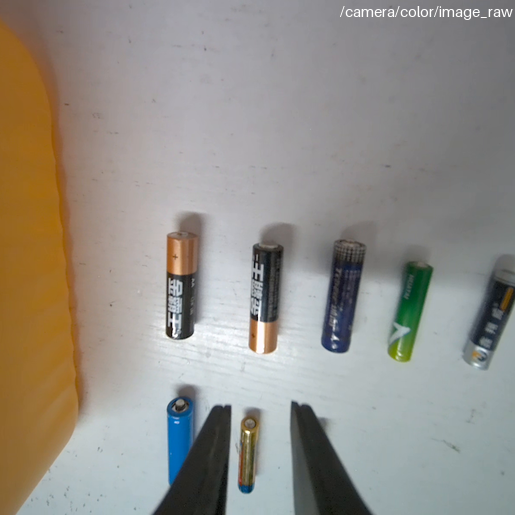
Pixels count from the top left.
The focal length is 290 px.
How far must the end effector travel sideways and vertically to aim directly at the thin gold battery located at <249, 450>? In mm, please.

4 millimetres left and 69 millimetres down, roughly.

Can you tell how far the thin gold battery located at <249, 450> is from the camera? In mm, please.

Roughly 155 millimetres from the viewpoint.

